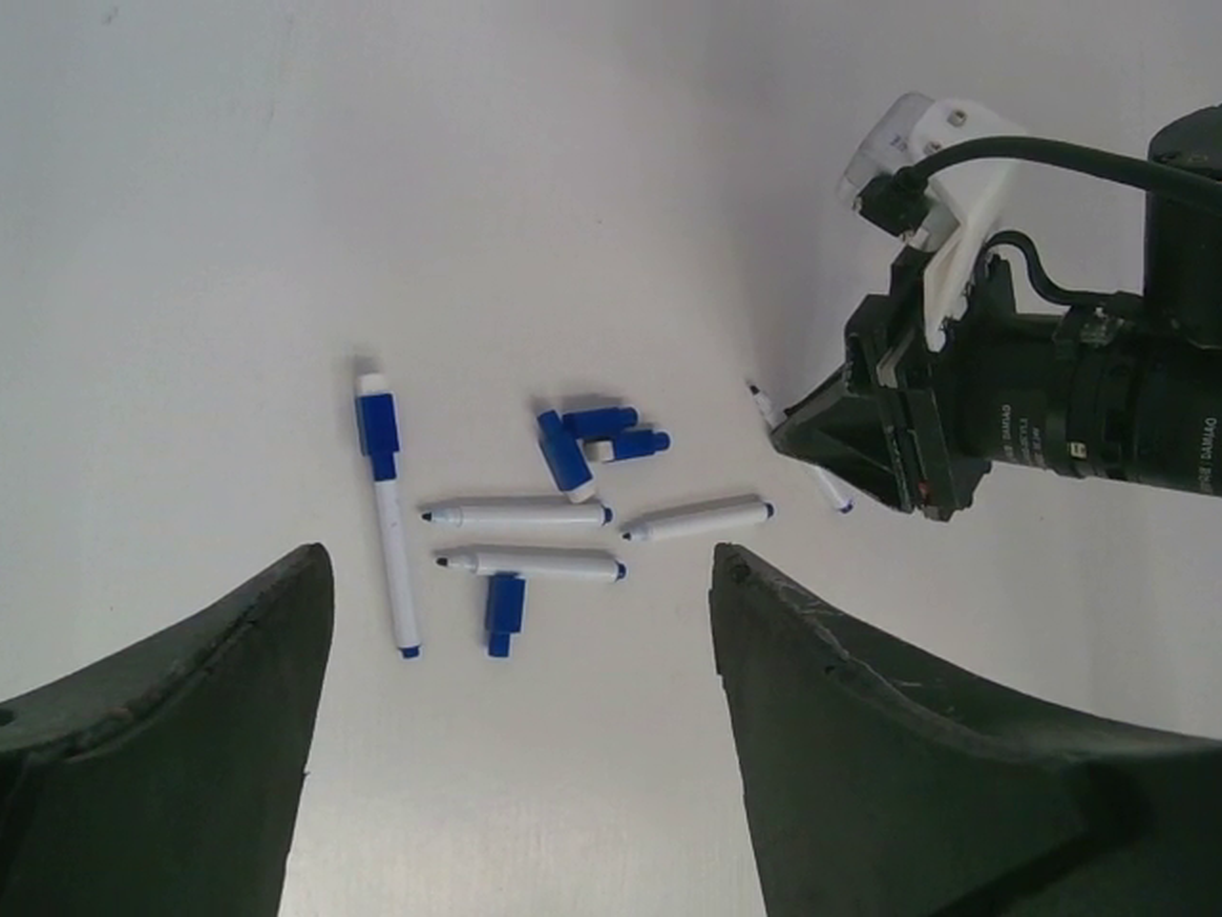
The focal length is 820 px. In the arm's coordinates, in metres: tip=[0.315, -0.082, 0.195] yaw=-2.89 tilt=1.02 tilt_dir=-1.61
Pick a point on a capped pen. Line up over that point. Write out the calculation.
Capped pen: pixel (384, 516)
Spot straight below the gripper: (322, 541)
Gap right in the picture ≈ 0.023 m
Gap up in the picture ≈ 0.010 m
Picture right, in the arm's axes = (cos(yaw), sin(yaw)) = (cos(-2.89), sin(-2.89)) = (-0.969, -0.249)
Picture up, in the arm's axes = (-sin(yaw), cos(yaw)) = (0.249, -0.969)
Move = gap right × picture right + gap up × picture up = 0.023 × (-0.969, -0.249) + 0.010 × (0.249, -0.969) = (-0.020, -0.015) m
Target = tip + move = (0.315, -0.082) + (-0.020, -0.015) = (0.295, -0.097) m
Length of the move = √((-0.020)² + (-0.015)²) = 0.025 m
Lined up before moving (within 0.02 m)? 0.025 ≥ 0.02, so no
